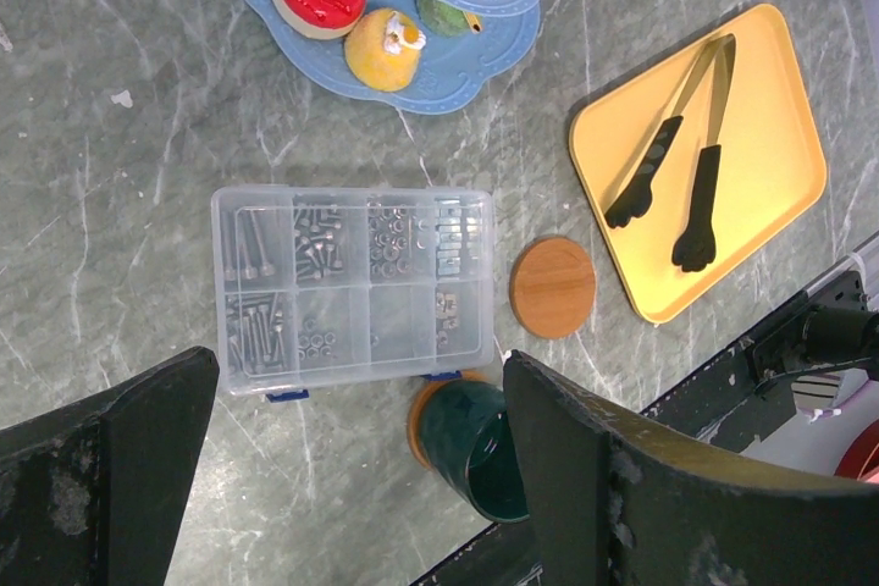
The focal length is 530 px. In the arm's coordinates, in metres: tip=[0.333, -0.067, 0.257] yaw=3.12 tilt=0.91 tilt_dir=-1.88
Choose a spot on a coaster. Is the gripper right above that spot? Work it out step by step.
Coaster: at (553, 274)
Spot straight below the gripper: (257, 313)
Gap right in the picture ≈ 0.261 m
Gap up in the picture ≈ 0.031 m
Picture right, in the arm's axes = (cos(yaw), sin(yaw)) = (cos(3.12), sin(3.12)) = (-1.000, 0.022)
Picture up, in the arm's axes = (-sin(yaw), cos(yaw)) = (-0.022, -1.000)
Move = gap right * picture right + gap up * picture up = 0.261 * (-1.000, 0.022) + 0.031 * (-0.022, -1.000) = (-0.262, -0.025) m
Target = tip + move = (0.333, -0.067) + (-0.262, -0.025) = (0.071, -0.092) m
Length of the move = sqrt((-0.262)^2 + (-0.025)^2) = 0.263 m
Lined up (within 0.02 m)? 0.263 >= 0.02, so no
